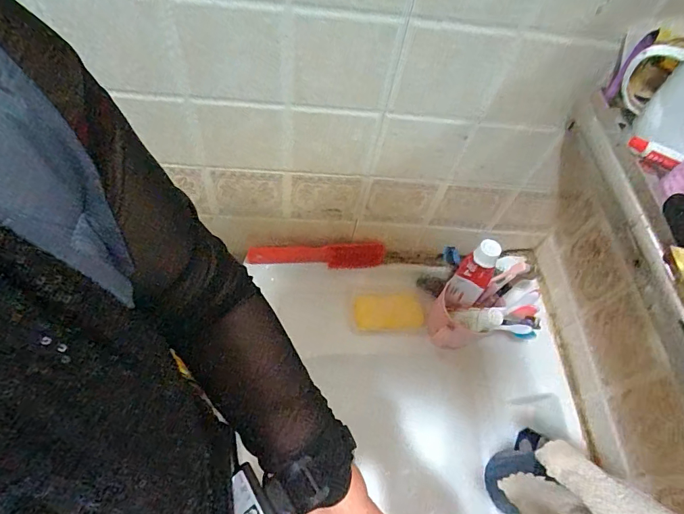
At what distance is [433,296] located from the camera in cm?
64.2

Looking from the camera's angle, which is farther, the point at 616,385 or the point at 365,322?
the point at 365,322

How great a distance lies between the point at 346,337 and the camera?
2.044 ft

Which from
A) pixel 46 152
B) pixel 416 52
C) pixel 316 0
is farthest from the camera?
pixel 416 52

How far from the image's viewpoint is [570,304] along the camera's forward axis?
579 millimetres

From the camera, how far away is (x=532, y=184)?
0.523 metres

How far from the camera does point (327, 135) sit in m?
0.457

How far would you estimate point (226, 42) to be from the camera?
0.359 m

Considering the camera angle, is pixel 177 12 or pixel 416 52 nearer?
pixel 177 12

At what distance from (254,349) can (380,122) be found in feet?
0.878

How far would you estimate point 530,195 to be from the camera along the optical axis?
54.3cm

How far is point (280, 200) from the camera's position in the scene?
0.551 metres

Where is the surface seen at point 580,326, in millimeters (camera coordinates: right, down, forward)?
(316, 93, 550)

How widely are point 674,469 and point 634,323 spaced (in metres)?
0.148

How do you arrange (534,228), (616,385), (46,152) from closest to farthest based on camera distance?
(46,152)
(616,385)
(534,228)

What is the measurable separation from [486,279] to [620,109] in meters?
0.226

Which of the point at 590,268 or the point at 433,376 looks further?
the point at 433,376

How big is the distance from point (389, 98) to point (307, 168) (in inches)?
5.20

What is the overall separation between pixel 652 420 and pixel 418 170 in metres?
0.381

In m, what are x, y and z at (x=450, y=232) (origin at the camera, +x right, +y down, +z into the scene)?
(0.164, -0.036, 0.624)

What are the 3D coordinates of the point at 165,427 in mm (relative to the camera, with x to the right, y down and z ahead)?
(-127, 123, 298)

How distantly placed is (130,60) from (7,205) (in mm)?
260

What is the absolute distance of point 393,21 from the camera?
13.67 inches
